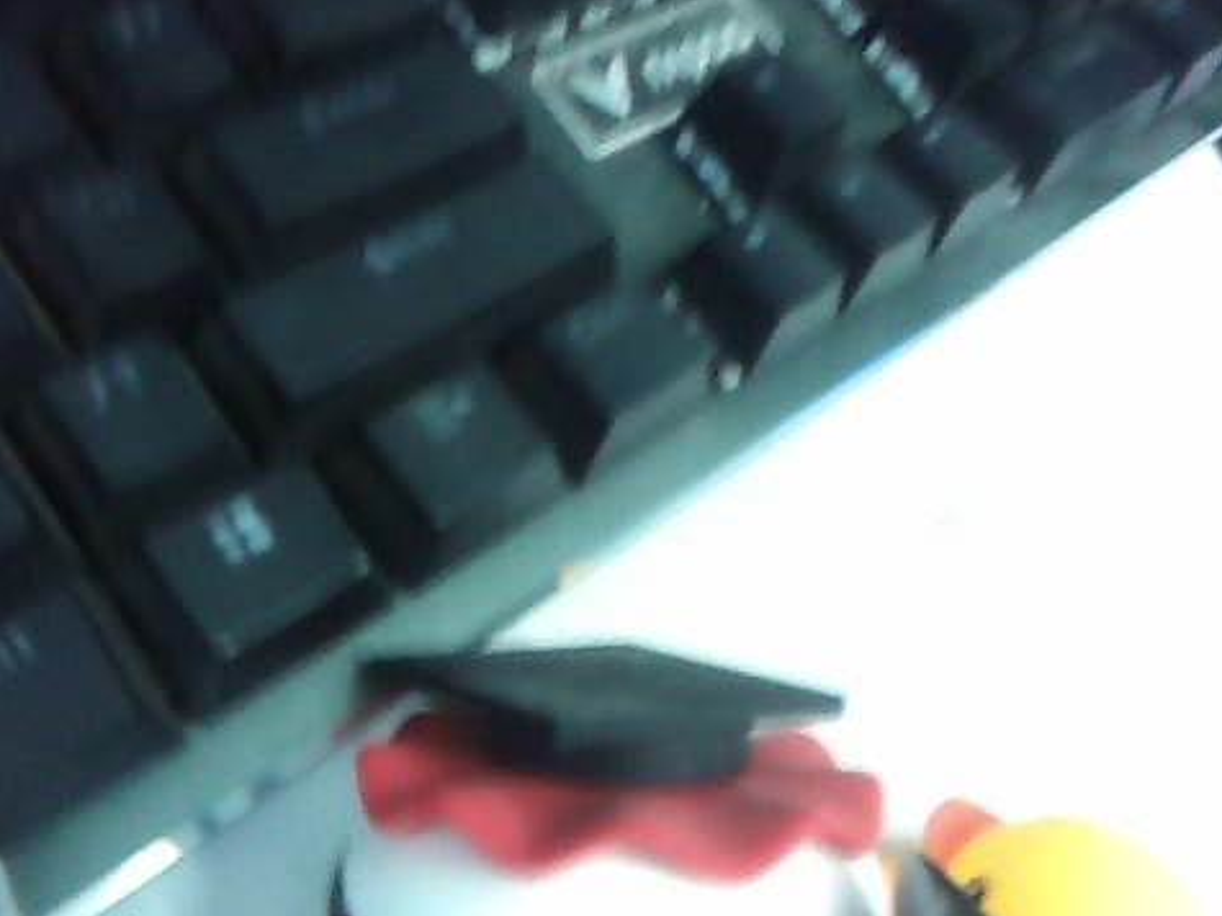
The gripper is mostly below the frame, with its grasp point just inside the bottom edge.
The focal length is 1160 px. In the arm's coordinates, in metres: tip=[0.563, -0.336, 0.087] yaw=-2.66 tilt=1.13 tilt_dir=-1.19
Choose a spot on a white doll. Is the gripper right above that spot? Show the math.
White doll: pixel (598, 878)
Going straight down, the gripper lands at: (431, 885)
Gap right in the image ≈ 0.013 m
Gap up in the image ≈ 0.000 m
Image right, in the arm's axes = (cos(yaw), sin(yaw)) = (cos(-2.66), sin(-2.66)) = (-0.886, -0.463)
Image up, in the arm's axes = (-sin(yaw), cos(yaw)) = (0.463, -0.886)
Move = gap right × image right + gap up × image up = 0.013 × (-0.886, -0.463) + 0.000 × (0.463, -0.886) = (-0.012, -0.006) m
Goal = tip + move = (0.563, -0.336) + (-0.012, -0.006) = (0.551, -0.342) m
Length of the move = √((-0.012)² + (-0.006)²) = 0.013 m
Lined up (within 0.02 m)? 0.013 < 0.02, so yes
